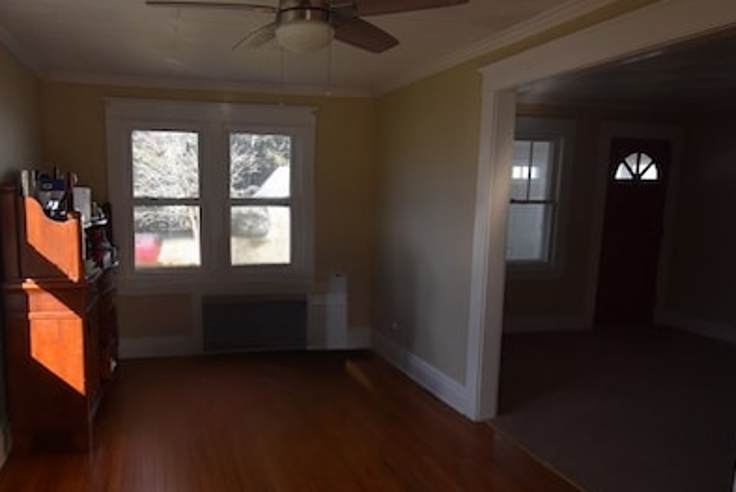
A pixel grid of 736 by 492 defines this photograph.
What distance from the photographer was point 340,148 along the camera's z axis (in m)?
4.81

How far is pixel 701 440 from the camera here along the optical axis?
3.46 metres

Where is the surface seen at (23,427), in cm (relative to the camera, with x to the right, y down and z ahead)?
(-187, 99, 256)

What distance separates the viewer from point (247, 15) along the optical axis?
9.05 feet

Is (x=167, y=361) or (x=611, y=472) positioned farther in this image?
(x=167, y=361)

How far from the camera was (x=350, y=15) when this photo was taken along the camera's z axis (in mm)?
2024

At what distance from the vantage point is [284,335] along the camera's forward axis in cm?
468

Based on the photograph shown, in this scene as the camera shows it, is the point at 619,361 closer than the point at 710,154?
Yes

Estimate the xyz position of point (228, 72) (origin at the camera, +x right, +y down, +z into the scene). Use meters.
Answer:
(-1.08, -1.32, 3.99)

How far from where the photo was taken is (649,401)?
406 cm

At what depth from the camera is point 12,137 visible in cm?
297

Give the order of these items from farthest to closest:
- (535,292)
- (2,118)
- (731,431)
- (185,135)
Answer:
(535,292), (185,135), (731,431), (2,118)

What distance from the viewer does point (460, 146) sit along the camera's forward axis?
144 inches

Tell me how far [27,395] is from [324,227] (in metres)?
2.84

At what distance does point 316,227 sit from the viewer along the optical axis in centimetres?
478

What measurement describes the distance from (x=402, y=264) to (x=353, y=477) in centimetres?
209

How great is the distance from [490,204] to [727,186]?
3939 millimetres

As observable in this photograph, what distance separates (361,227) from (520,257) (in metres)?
1.91

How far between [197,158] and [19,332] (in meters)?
2.25

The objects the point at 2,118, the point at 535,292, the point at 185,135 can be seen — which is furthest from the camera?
the point at 535,292

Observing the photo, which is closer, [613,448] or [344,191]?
[613,448]

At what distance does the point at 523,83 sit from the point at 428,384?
2.16 m

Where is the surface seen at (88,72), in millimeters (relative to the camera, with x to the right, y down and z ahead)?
(-2188, -1360, 3891)
